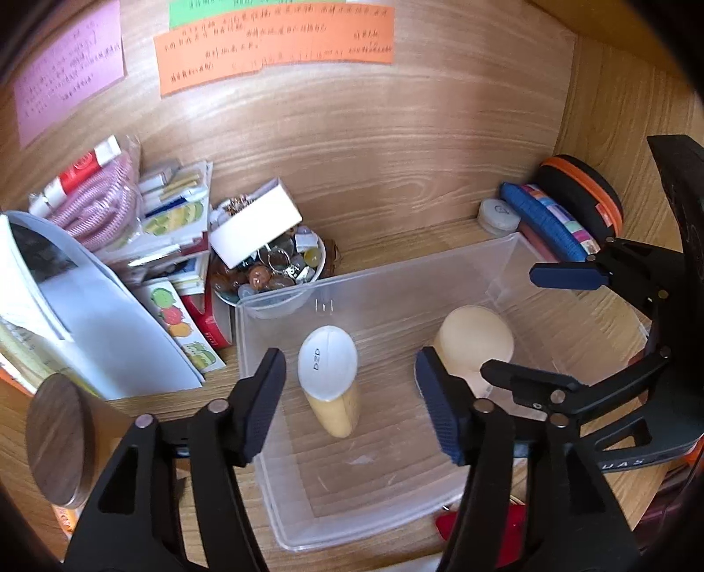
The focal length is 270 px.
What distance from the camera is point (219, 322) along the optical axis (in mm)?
203

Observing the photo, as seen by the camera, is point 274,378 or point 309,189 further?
point 309,189

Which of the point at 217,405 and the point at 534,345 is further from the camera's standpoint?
the point at 534,345

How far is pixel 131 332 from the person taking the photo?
0.144m

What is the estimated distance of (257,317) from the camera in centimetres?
19.6

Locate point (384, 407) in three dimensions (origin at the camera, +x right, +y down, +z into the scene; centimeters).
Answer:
(2.6, 9.7, 19.8)

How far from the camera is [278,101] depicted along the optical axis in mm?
189

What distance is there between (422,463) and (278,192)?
0.228 metres

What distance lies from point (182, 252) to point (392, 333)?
0.608 ft

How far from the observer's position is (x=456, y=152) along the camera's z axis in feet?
0.940

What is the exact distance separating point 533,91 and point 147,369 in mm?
545

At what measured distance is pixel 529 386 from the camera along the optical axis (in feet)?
0.333

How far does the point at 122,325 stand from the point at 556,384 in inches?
10.06

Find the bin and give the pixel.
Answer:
(281, 492)

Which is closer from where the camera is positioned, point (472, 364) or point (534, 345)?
point (472, 364)

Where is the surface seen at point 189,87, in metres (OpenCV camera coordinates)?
(-0.133, -0.162, 0.146)

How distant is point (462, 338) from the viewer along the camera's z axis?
0.531 ft

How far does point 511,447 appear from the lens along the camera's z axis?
0.174 ft
